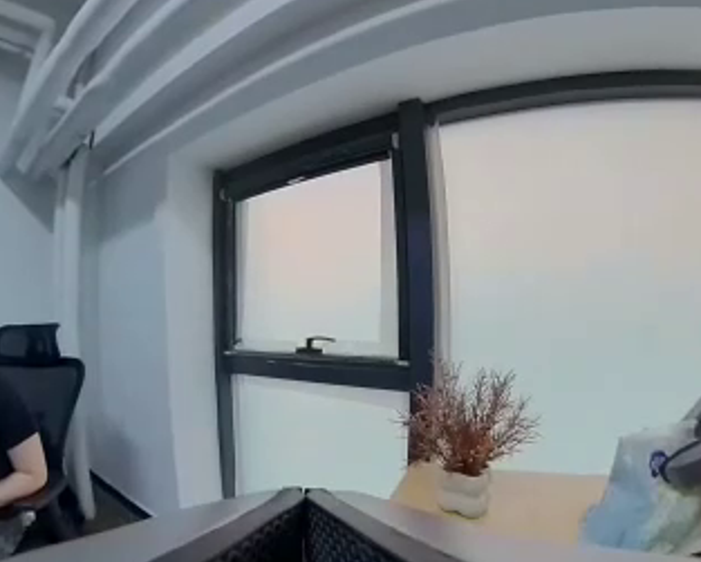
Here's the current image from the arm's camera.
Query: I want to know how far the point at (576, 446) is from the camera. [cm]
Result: About 89 cm.
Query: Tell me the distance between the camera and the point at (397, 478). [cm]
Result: About 110 cm.
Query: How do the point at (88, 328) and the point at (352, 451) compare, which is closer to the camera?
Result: The point at (352, 451).
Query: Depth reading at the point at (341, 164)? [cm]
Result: About 124 cm.
